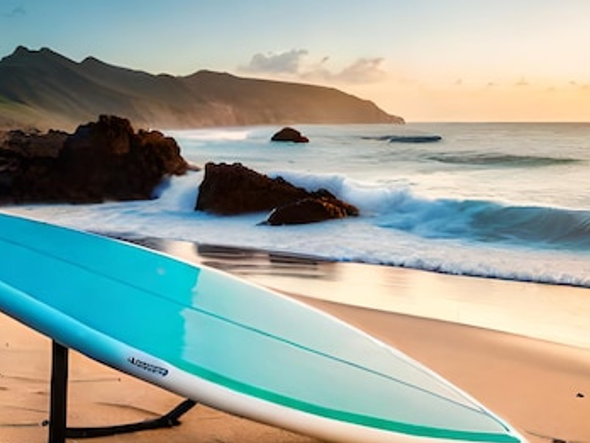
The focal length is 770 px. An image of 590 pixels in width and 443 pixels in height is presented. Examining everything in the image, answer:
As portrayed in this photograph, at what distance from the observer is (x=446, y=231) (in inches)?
481

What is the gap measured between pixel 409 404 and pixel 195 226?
10483 millimetres

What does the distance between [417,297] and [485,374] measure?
2819mm

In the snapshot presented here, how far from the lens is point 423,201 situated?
1422 cm

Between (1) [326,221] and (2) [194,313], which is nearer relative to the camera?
(2) [194,313]

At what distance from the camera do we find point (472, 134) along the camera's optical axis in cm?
6500

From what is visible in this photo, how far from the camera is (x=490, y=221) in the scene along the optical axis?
41.9ft

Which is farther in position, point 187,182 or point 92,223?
point 187,182

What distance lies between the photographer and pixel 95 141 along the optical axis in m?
17.8

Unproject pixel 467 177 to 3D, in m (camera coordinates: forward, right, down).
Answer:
(22.78, 4.86, -1.23)

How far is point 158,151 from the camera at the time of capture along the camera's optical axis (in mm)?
18285

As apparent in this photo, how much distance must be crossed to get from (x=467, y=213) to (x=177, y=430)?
1122 cm

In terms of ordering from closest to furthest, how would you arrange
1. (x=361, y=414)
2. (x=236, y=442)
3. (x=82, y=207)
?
1. (x=361, y=414)
2. (x=236, y=442)
3. (x=82, y=207)

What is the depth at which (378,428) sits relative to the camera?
211 centimetres

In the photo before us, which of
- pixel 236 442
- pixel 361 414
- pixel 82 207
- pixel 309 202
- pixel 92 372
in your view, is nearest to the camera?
pixel 361 414

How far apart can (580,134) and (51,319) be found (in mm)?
61903

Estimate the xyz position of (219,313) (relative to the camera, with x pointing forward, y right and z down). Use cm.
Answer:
(247, -24, 29)

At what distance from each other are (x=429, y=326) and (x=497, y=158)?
29.2 meters

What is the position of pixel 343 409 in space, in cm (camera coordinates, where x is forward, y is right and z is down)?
(208, 13, 50)

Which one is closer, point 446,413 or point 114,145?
point 446,413

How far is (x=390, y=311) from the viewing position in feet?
19.6

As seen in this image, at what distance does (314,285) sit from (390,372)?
4.62 meters

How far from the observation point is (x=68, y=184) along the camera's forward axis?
16.8 metres
